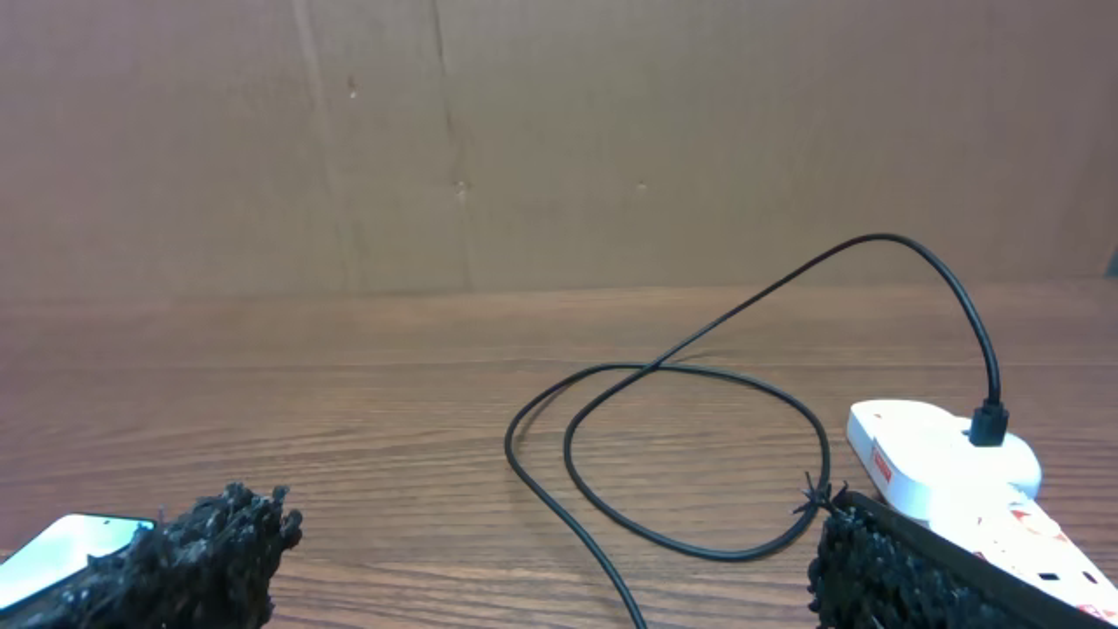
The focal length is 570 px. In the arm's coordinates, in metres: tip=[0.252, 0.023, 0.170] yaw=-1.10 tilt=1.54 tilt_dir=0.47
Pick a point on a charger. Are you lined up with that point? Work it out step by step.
Charger: at (945, 451)
Spot straight below the gripper: below the image
Offset right in the image ≈ 0.187 m
Offset up in the image ≈ 0.153 m
Image right, in the arm's axes = (cos(yaw), sin(yaw)) = (cos(-1.10), sin(-1.10)) = (0.454, -0.891)
Image up, in the arm's axes = (-sin(yaw), cos(yaw)) = (0.891, 0.454)
Move = offset right × image right + offset up × image up = 0.187 × (0.454, -0.891) + 0.153 × (0.891, 0.454) = (0.221, -0.097) m
Target = tip + move = (0.252, 0.023) + (0.221, -0.097) = (0.473, -0.074) m
Length of the move = √(0.221² + (-0.097)²) = 0.241 m
Lined up (within 0.02 m)? 0.241 ≥ 0.02, so no
